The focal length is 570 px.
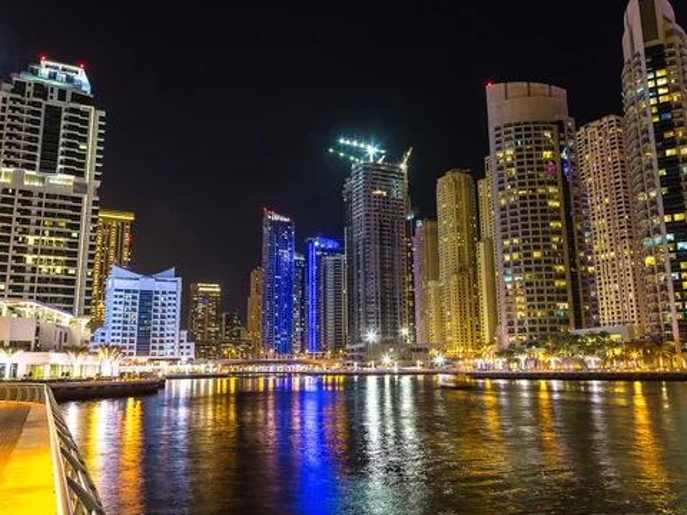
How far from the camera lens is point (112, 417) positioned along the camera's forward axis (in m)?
72.0

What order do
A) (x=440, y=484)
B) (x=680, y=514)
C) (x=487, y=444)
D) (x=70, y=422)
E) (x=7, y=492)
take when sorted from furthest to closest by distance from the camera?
(x=70, y=422) → (x=487, y=444) → (x=440, y=484) → (x=680, y=514) → (x=7, y=492)

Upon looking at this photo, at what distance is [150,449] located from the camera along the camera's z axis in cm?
4440

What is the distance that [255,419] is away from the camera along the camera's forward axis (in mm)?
68299

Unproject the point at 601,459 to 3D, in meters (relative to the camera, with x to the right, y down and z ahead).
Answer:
(17.09, 13.41, 37.43)

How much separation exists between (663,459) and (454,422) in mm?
26548

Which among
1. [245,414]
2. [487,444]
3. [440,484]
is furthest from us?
[245,414]

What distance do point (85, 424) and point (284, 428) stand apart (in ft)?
72.5

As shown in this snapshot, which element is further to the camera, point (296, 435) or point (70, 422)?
point (70, 422)

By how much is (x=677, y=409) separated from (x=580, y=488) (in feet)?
164

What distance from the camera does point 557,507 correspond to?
2608 cm

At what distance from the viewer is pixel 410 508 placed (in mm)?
26607

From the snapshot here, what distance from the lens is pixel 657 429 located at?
51.6m

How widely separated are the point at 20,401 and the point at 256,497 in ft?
127

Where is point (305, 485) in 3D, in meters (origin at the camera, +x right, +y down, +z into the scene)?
(-2.10, 12.71, 31.72)

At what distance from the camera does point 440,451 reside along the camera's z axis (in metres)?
42.5

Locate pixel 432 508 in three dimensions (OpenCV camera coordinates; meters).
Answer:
(4.17, 11.70, 26.47)

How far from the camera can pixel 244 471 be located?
35820 millimetres

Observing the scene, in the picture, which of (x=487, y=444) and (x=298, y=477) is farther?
(x=487, y=444)

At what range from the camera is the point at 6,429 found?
31.9 meters

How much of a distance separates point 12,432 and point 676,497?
34.1 m

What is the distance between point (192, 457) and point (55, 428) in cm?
2875

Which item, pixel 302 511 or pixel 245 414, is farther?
pixel 245 414
